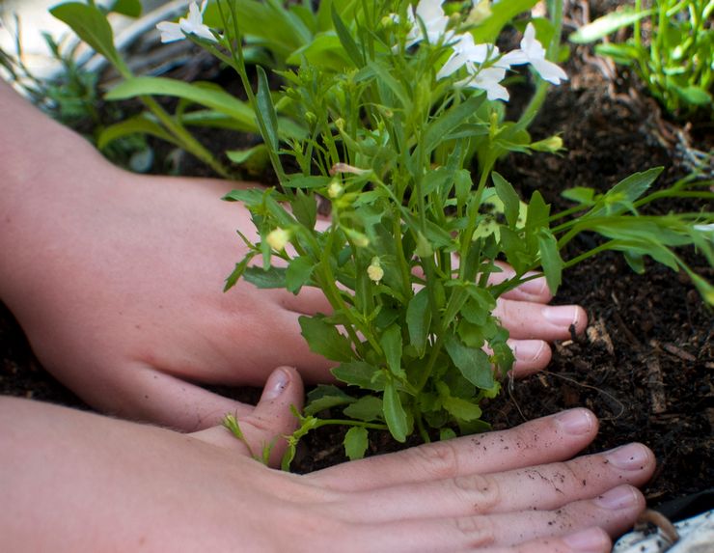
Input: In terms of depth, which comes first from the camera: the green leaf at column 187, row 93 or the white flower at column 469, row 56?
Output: the white flower
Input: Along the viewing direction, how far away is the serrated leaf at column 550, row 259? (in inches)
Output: approx. 11.1 inches
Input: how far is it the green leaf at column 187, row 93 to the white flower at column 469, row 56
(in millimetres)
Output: approx. 161 millimetres
